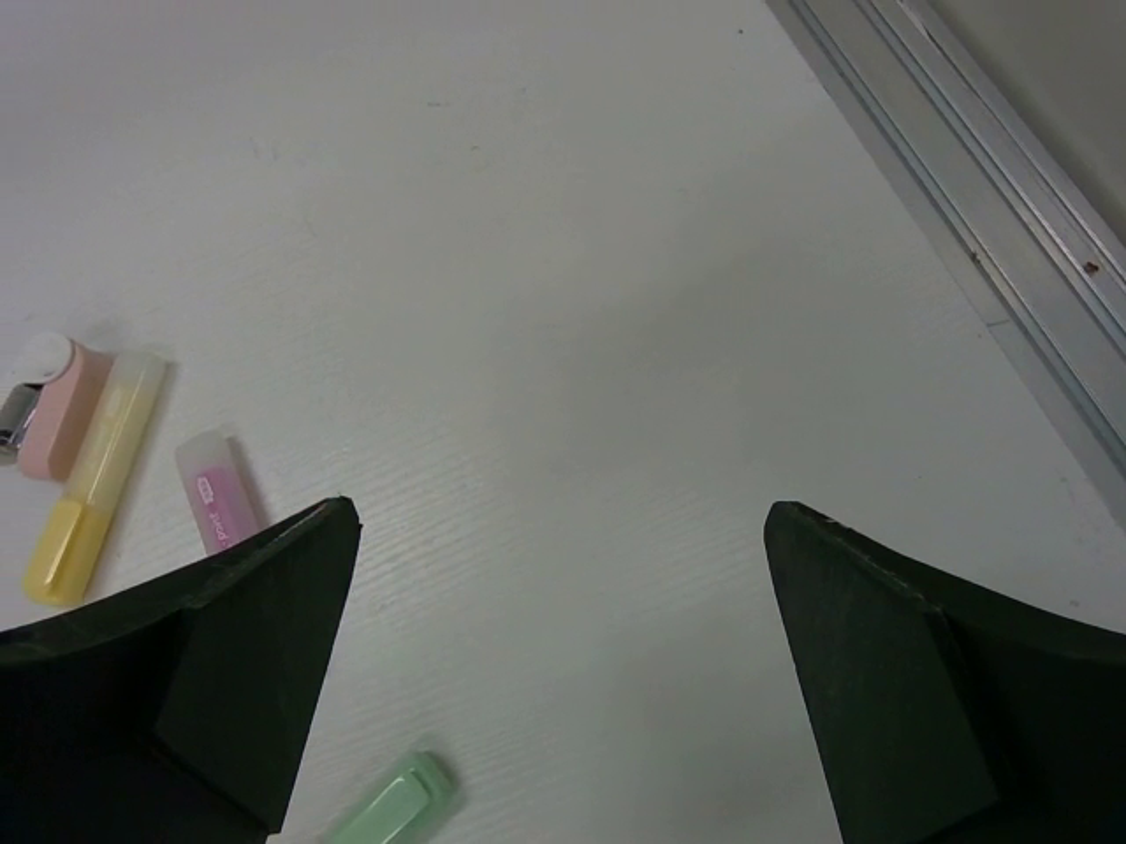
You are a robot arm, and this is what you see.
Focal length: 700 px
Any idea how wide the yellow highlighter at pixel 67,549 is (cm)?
2.2
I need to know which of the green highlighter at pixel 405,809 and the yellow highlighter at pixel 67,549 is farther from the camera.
yellow highlighter
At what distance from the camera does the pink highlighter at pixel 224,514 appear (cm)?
28.9
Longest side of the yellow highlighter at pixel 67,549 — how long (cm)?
11.7
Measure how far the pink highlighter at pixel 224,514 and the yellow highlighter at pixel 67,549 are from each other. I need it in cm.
7.0
